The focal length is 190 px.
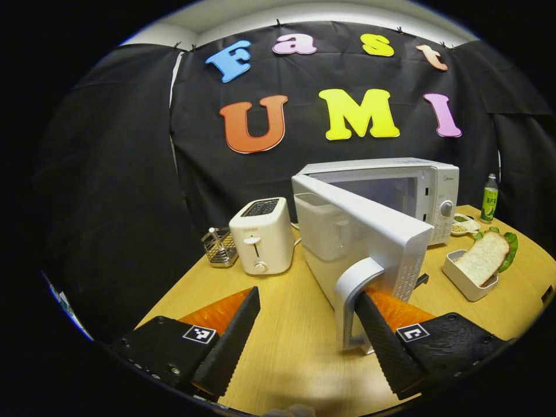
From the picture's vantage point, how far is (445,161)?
0.588 metres

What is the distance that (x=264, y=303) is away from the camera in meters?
0.320

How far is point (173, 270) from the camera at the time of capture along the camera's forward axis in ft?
2.332

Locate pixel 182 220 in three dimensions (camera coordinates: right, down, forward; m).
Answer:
(-0.447, 0.058, 0.774)

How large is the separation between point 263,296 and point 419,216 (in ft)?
1.381

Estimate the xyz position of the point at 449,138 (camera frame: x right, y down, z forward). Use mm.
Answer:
(804, -409, 543)

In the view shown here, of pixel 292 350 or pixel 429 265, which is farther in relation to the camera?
pixel 429 265

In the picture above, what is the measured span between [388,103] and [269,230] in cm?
81.0

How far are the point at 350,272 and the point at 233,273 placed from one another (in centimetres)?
38.4

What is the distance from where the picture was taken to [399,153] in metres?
0.656

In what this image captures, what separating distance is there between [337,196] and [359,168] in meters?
0.203

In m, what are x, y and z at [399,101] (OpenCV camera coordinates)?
(0.534, -0.582, 0.584)

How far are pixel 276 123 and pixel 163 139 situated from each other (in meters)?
0.521

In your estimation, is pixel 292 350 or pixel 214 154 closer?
pixel 292 350

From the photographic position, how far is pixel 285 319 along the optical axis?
10.60 inches

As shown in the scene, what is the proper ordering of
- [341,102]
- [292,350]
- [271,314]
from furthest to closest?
[341,102]
[271,314]
[292,350]

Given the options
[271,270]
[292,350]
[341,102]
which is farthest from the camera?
[341,102]

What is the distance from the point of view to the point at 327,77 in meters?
0.618

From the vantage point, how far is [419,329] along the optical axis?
0.171 feet

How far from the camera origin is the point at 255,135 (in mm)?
723

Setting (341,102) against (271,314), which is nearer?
(271,314)

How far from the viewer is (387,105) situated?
0.607 metres

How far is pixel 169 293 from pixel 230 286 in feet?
0.549
